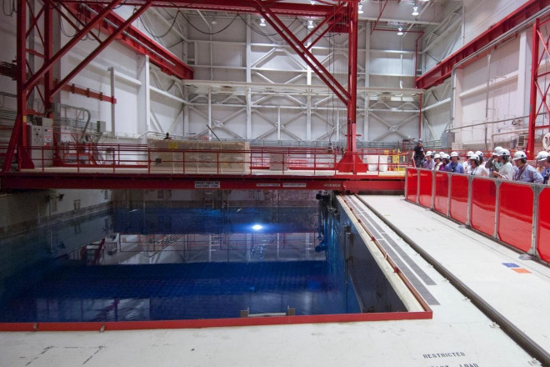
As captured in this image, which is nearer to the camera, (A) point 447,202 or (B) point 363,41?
(A) point 447,202

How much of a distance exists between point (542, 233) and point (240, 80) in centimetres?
2513

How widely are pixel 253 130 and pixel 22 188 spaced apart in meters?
17.8

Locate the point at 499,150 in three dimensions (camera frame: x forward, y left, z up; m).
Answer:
(7.12, -4.84, 0.71)

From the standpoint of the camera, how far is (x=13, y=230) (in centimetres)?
1190

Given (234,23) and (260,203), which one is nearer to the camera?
(260,203)

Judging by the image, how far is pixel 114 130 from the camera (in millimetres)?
18156

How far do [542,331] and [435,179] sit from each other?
638cm

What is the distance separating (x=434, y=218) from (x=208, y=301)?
18.5 feet

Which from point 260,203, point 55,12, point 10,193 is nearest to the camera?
point 10,193

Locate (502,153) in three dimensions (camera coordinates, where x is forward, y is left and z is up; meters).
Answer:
(6.87, -4.72, 0.61)

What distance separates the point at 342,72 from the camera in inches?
1091

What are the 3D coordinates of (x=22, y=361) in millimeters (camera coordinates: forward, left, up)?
(2604, 1993, -1402)

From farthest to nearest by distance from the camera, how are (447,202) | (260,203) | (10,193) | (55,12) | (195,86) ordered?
1. (195,86)
2. (260,203)
3. (55,12)
4. (10,193)
5. (447,202)

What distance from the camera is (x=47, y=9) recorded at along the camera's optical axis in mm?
13750

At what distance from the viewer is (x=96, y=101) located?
17.1 meters

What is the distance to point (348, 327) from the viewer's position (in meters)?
3.11

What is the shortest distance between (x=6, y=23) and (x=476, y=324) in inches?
685

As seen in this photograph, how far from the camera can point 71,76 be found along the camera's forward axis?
43.2 feet

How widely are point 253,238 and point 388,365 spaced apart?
10110 mm

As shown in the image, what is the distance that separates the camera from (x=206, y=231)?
13.9 metres

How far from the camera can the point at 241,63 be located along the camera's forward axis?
26922 mm

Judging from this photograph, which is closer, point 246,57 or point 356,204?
point 356,204
